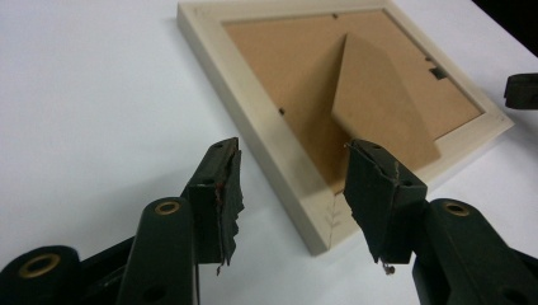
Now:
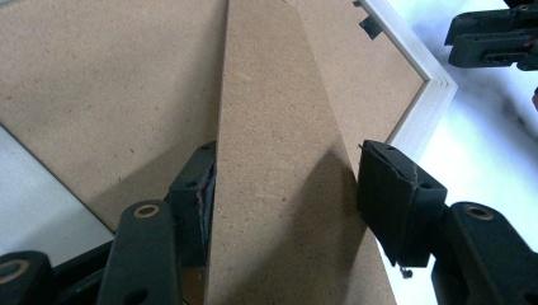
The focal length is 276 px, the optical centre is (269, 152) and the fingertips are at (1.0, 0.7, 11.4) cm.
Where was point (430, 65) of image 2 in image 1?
[487, 104]
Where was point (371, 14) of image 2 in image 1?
[438, 66]
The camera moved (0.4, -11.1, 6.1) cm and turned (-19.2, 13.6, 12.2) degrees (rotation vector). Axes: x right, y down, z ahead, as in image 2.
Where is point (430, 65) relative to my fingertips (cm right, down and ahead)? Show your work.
Match in image 1: (487, 104)
Lens distortion: small
With the camera's turn undone = (487, 104) rotated by (19.2, -13.6, -12.2) degrees = (394, -26)
Parallax in y = -26 - 65 = -91 px
Pixels from centre = -26 - 152 = -178 px
Depth = (focal length * move down - pixels from centre * move ahead) / parallax = (276 * (-11.1) - (-178) * 6.1) / (-91) = (-3063.6 - (-1085.8)) / (-91) = -1977.8 / (-91) = 21.7 cm
Right of the camera: about 12.9 cm
Down from the camera: about -6.9 cm
From the fingertips = (right, down, depth) - fingertips = (12.9, -6.9, 21.7) - (1.0, 0.7, 11.4) = (11.9, -7.6, 10.3) cm
Between the fingers? no
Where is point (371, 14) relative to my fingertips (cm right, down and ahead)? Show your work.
Match in image 1: (438, 66)
Lens distortion: small
With the camera's turn undone = (438, 66) rotated by (19.2, -13.6, -12.2) degrees = (348, -67)
Parallax in y = -67 - 14 = -81 px
Pixels from centre = -67 - 152 = -219 px
Depth = (focal length * move down - pixels from centre * move ahead) / parallax = (276 * (-11.1) - (-219) * 6.1) / (-81) = (-3063.6 - (-1335.9)) / (-81) = -1727.7 / (-81) = 21.3 cm
Right of the camera = (x - centre x) * depth / focal length = (371 - 269) * 21.3 / 276 = 7.9 cm
Down from the camera = (y - centre y) * depth / focal length = (14 - 152) * 21.3 / 276 = -10.7 cm
From the fingertips = (right, down, depth) - fingertips = (7.9, -10.7, 21.3) - (1.0, 0.7, 11.4) = (6.9, -11.4, 9.9) cm
Between the fingers? no
